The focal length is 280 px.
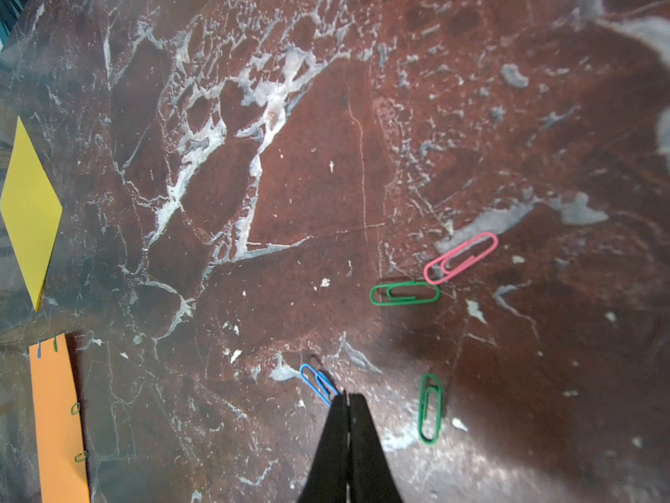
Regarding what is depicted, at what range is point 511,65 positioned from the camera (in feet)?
0.304

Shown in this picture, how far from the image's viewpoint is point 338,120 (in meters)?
0.130

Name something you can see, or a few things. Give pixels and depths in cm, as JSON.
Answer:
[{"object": "pink clip", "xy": [459, 257], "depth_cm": 10.3}, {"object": "green clip", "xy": [403, 293], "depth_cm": 11.5}, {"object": "blue clip", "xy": [318, 382], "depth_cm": 13.7}]

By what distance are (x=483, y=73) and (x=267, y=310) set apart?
0.139 metres

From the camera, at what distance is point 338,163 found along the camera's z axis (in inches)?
5.13

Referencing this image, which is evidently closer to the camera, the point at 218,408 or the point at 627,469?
the point at 627,469

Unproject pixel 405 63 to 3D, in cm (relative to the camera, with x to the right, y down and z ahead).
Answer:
(2.9, -7.1, 11.2)

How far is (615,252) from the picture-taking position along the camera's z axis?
0.080 meters

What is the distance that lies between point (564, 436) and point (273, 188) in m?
0.151

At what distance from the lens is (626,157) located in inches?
3.07

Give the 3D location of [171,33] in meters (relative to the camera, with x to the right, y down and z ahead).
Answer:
(-0.115, -0.143, 0.202)

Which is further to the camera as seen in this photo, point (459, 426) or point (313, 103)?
point (313, 103)

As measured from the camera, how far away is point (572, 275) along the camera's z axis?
85 mm

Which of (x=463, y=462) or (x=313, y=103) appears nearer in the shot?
(x=463, y=462)

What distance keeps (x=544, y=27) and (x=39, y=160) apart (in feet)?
1.672

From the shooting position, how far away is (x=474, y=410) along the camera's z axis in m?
0.101

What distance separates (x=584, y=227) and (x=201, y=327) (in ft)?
0.661

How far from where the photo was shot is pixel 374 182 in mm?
121
